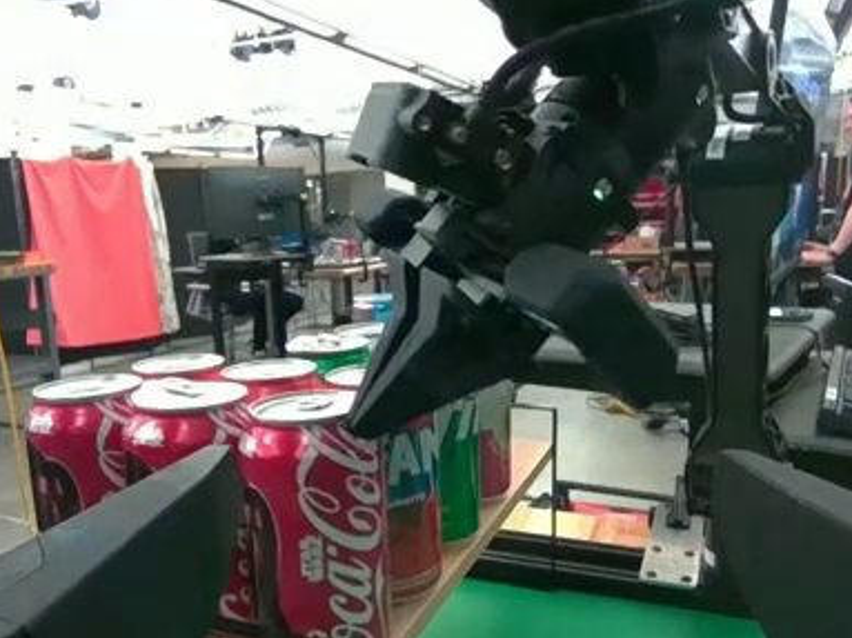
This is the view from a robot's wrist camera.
**Question:** To slide the red Coca-Cola can at (x=310, y=467) away from the green can at (x=459, y=445), which way should I push it, right or left, from the camera's view? Format: JSON
**Answer:** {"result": "left"}

**Question:** Keeping the green can at (x=459, y=445) visible while masking the red Coca-Cola can at (x=310, y=467), from which side of the image should a card slide in: left or right? Format: JSON
**Answer:** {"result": "left"}

**Question:** If a robot cleared objects in order of distance from the camera, farthest first, would the green can at (x=459, y=445) be cleared before the red Coca-Cola can at (x=310, y=467)? Format: JSON
**Answer:** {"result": "yes"}

